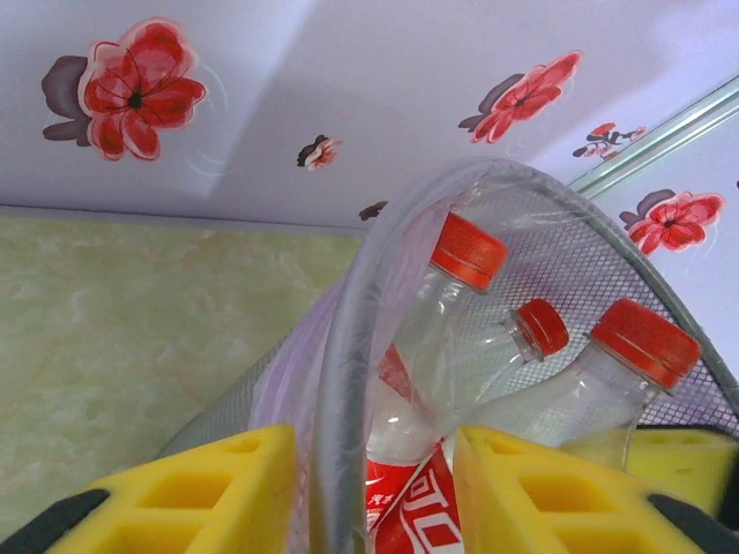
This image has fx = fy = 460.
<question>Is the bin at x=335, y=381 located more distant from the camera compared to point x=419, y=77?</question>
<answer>no</answer>
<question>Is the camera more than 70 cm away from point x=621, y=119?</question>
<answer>no</answer>
